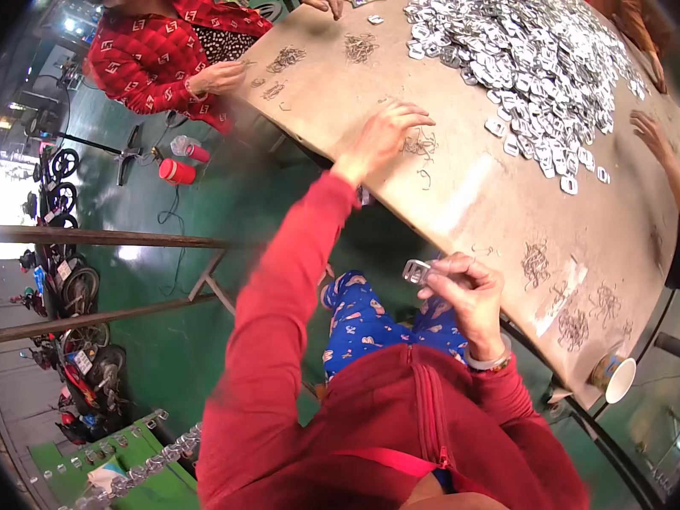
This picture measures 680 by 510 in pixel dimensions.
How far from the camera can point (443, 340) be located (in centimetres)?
51.4

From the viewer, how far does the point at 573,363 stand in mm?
312

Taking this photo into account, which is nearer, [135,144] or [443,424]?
[443,424]

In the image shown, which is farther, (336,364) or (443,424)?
(336,364)

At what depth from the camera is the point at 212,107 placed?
2.063 feet

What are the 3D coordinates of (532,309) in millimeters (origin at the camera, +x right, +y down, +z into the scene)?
(329, 93, 351)

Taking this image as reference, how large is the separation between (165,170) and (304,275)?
1.506 meters

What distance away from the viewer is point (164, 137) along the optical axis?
63.00 inches

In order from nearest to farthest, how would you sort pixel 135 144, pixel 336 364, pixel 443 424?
pixel 443 424 < pixel 336 364 < pixel 135 144

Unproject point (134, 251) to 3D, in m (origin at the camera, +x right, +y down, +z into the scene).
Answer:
(-1.814, -0.037, 1.771)

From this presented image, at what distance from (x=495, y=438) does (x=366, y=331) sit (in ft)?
1.263

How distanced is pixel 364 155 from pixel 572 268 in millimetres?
413

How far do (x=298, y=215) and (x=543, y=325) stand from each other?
1.461 ft

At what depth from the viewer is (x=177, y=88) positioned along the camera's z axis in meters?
0.434

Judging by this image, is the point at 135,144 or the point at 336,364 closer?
the point at 336,364

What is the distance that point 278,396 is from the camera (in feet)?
0.648

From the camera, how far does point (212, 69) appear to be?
411 millimetres

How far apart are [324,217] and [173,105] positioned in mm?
533

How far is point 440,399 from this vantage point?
0.833 ft

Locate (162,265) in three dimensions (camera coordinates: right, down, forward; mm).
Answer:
(-1280, 66, 1568)

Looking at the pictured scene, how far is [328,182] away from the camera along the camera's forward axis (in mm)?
331

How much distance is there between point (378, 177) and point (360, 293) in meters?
0.375

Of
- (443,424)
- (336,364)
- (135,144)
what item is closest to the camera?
(443,424)
